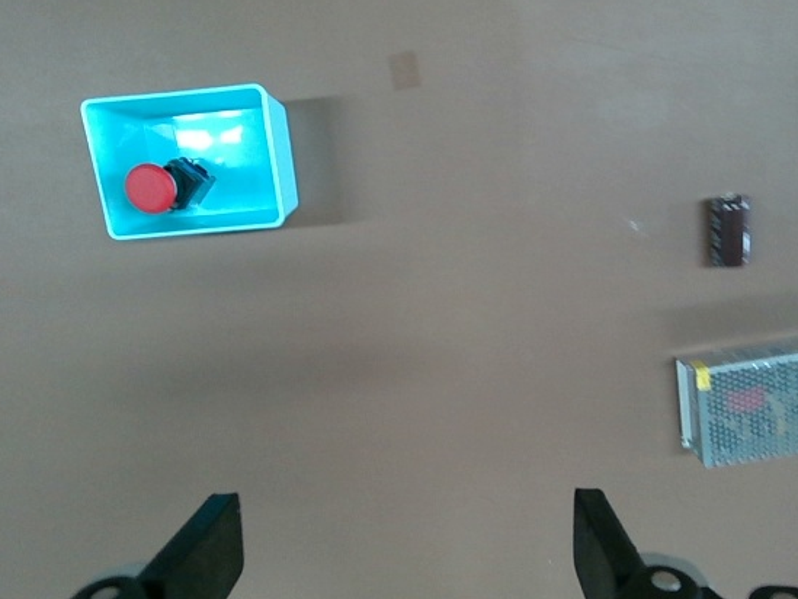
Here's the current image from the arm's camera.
How far is the red button beyond where the jaws currently end, along the gripper axis?
[1] 28 cm
[2] 57 cm
[3] 118 cm
Answer: 1
Using the camera on my hand, how far up or down is the red button from where I point?
[1] 12 cm down
[2] 12 cm up
Answer: 2
Checking alignment with the red button: does the arm go left or right?
[1] right
[2] left
Answer: 2
